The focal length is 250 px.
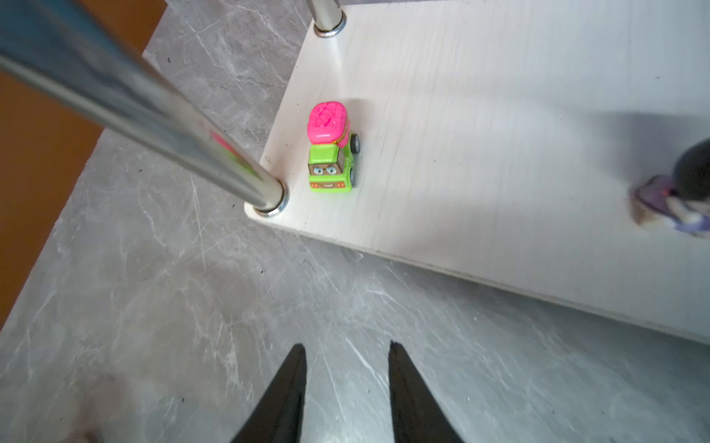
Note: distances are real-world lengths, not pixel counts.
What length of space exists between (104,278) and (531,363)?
43.8 centimetres

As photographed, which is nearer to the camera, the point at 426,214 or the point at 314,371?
the point at 426,214

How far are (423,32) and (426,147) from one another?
0.315 feet

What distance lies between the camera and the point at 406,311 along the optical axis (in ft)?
0.675

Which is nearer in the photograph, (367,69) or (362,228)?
(362,228)

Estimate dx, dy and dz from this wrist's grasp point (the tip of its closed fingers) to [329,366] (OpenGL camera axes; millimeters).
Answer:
(-16, -67, -113)

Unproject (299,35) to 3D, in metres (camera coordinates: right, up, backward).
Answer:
(-0.063, 0.221, -0.326)

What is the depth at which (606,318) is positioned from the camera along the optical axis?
0.568 ft

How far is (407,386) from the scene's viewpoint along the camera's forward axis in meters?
0.071

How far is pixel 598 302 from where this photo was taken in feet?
0.409

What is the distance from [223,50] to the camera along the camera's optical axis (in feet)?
1.169

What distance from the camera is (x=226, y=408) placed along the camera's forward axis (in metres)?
0.220

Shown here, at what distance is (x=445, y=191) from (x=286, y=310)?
0.169m

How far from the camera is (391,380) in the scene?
90 millimetres

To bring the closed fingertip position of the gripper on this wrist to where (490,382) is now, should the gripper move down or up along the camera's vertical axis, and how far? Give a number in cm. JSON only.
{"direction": "down", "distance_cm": 6.1}

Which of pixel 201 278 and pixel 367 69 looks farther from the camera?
pixel 201 278

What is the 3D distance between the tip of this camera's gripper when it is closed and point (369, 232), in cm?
8.1

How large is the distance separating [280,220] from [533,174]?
16.6cm

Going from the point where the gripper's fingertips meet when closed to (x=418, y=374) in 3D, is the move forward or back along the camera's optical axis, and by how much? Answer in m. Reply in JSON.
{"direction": "back", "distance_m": 0.018}

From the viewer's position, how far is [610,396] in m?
0.162

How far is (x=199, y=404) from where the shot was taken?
22.7cm

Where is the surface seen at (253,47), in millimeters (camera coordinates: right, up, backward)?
(-128, 217, -342)

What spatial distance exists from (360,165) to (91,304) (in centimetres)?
35.4

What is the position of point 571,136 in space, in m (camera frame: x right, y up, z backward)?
(0.134, 0.045, -0.148)

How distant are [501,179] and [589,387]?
145 mm

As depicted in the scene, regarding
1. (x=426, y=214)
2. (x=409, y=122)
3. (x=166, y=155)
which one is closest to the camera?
(x=166, y=155)

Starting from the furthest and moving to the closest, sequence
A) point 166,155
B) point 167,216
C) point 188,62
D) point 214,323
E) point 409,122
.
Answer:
point 188,62 → point 167,216 → point 214,323 → point 409,122 → point 166,155
